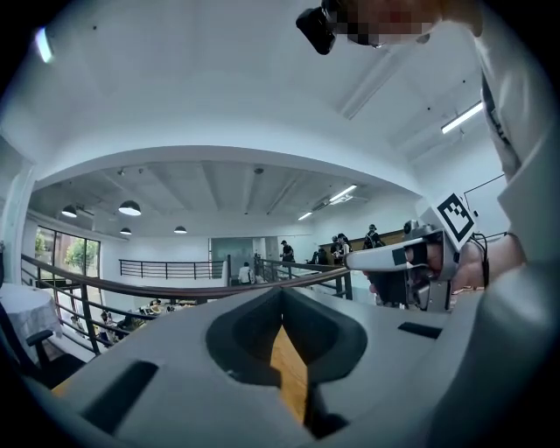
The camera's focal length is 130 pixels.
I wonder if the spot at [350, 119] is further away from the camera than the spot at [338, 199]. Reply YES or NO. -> NO
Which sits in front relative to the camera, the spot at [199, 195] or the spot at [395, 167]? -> spot at [395, 167]
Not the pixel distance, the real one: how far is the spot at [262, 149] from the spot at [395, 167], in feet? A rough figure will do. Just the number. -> 10
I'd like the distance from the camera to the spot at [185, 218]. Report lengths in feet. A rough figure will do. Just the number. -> 19
